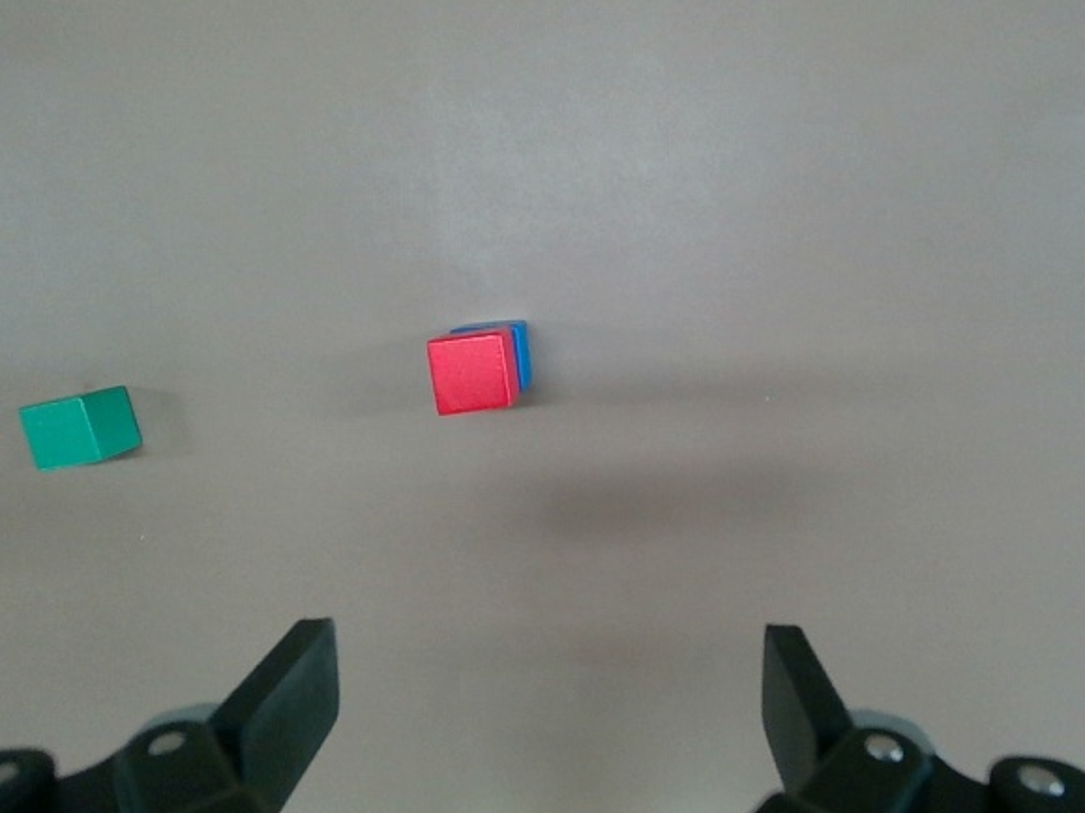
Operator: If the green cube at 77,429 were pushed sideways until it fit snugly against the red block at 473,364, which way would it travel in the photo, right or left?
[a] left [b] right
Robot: b
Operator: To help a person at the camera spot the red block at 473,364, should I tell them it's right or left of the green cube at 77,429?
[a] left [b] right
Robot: b
